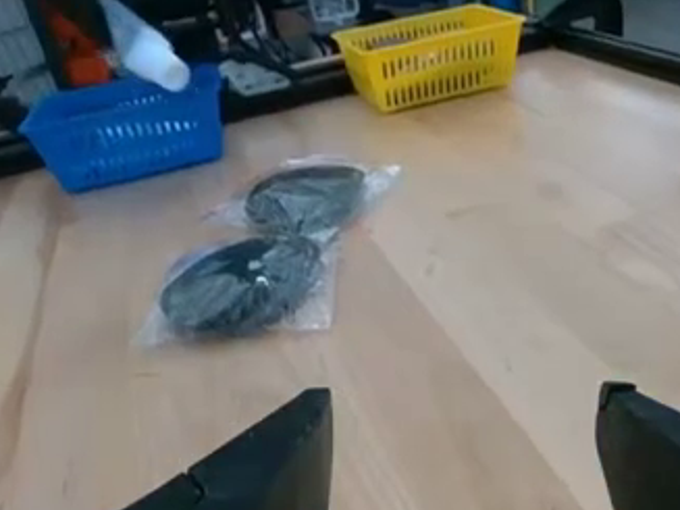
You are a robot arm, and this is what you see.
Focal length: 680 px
Which is the more faraway one, the spot at (529,406) or the spot at (678,469)?
the spot at (529,406)
Which is the more faraway one, the spot at (127,469) or the spot at (198,319)?
the spot at (198,319)
Which is the more faraway one, the spot at (281,259) or the spot at (7,492)?
the spot at (281,259)
Find the distance between the spot at (86,15) and the camera.
approximately 32.7 centimeters
what's the real distance the spot at (127,469) to the spot at (529,406)
approximately 15.4 centimeters
what is distance between the spot at (281,259) and the spot at (678,469)
approximately 30.3 centimeters
